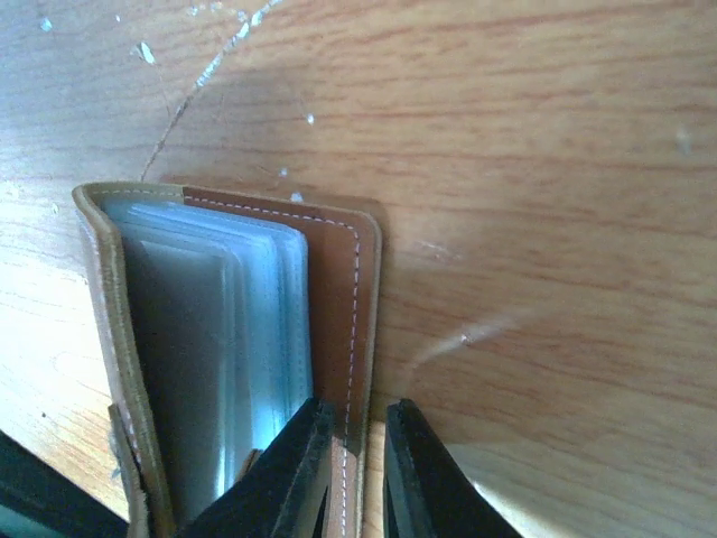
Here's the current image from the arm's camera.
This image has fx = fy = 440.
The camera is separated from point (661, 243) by 6.3cm.
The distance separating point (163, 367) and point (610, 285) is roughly 10.3cm.
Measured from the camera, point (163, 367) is 11.3cm away.
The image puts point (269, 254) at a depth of 9.3cm.
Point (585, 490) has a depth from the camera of 7.8cm.
